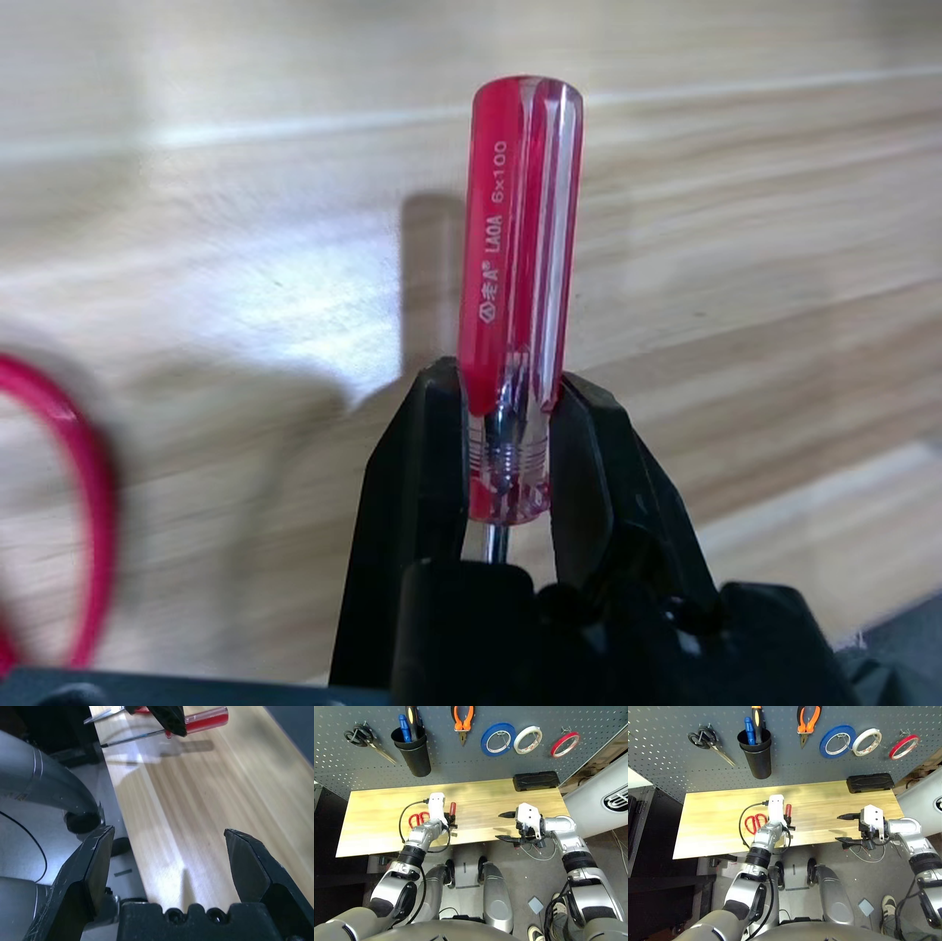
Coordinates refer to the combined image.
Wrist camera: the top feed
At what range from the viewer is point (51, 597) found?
0.445 ft

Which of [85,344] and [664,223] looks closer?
[85,344]

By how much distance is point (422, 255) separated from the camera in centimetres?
16.6

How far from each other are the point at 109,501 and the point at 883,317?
0.854ft

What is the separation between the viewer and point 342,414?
0.156 m

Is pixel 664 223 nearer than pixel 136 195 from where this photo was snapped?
No

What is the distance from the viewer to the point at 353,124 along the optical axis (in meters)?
0.164

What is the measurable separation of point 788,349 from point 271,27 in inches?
7.63

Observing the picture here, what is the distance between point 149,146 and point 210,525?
0.324 feet

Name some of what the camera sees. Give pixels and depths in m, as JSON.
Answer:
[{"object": "red-handled screwdriver", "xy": [518, 294], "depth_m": 0.113}]

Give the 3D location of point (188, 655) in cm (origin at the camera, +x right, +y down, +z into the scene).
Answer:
(-6.7, 7.3, 14.2)

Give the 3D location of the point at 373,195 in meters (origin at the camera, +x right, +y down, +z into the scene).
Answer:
(-0.026, -0.046, 0.164)

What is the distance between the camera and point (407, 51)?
0.558 ft

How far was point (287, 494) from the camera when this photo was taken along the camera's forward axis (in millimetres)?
151

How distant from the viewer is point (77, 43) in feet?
0.484

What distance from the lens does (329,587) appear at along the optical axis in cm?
15.2

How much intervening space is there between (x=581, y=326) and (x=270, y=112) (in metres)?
0.108
